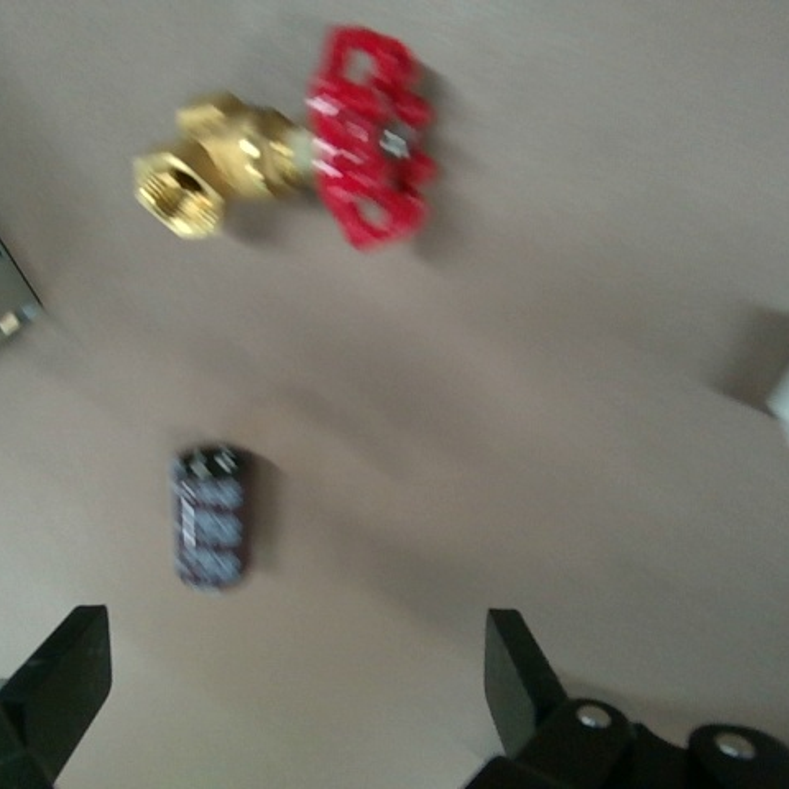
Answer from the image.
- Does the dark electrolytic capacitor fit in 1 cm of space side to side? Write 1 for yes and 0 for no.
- 0
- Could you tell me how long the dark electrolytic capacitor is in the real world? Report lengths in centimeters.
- ~5.2 cm.
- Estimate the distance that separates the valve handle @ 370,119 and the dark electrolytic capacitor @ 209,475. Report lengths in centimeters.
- ~13.0 cm.
